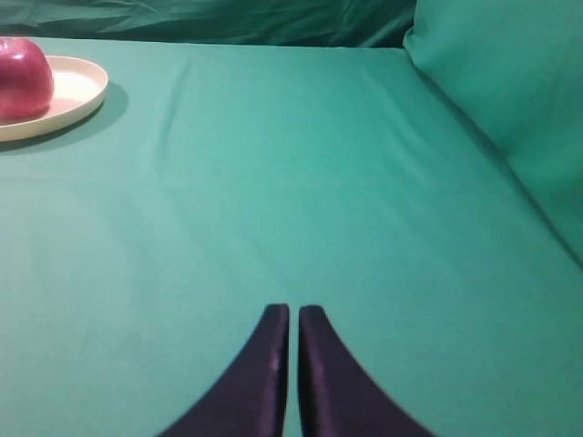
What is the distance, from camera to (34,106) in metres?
0.490

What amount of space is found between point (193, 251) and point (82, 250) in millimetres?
71

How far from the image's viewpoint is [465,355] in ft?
0.962

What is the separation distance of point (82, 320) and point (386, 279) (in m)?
0.179

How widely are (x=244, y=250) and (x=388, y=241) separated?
0.097 metres

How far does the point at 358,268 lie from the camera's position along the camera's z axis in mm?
349

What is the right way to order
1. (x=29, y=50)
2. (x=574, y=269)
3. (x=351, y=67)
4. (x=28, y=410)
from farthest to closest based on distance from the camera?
1. (x=351, y=67)
2. (x=29, y=50)
3. (x=574, y=269)
4. (x=28, y=410)

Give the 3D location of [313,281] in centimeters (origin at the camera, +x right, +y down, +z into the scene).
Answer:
(2.0, 2.9, 33.7)

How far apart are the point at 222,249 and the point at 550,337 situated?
7.87 inches

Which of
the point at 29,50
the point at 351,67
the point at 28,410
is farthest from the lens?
the point at 351,67

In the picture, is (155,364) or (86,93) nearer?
(155,364)

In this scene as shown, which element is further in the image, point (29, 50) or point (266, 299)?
point (29, 50)

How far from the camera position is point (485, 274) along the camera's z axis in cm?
34.7

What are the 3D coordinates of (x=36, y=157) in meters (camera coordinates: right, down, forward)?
(-0.200, -0.064, 0.457)

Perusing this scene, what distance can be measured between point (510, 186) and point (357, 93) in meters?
0.208

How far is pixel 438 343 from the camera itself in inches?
11.79

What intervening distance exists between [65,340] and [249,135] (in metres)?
0.266

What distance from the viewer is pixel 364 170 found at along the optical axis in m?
0.453

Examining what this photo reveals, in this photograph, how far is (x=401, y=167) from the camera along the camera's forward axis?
459 mm

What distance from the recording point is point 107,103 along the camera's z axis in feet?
1.776

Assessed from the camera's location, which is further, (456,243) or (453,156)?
(453,156)

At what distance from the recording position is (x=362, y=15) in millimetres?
693

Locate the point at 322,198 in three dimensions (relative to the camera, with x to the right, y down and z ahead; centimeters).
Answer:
(3.1, -2.7, 41.6)
